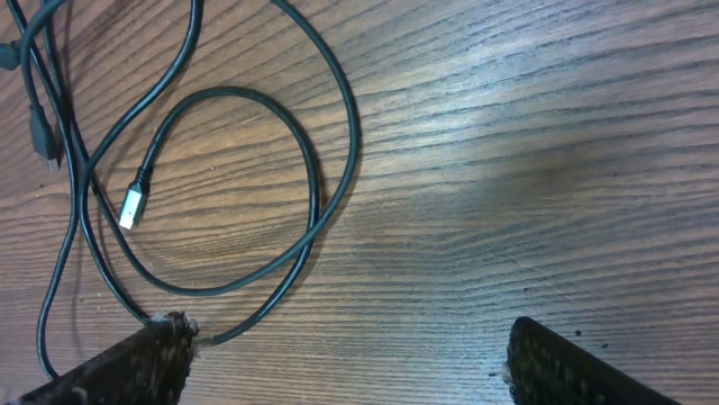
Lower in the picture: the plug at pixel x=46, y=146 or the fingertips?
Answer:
The fingertips are lower in the picture.
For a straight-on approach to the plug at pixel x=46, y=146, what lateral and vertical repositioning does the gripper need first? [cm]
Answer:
The lateral and vertical move bringing the gripper in line with the plug at pixel x=46, y=146 is 20.9 cm to the left and 0.4 cm up.
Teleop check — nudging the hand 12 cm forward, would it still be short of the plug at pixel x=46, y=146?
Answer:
Yes.
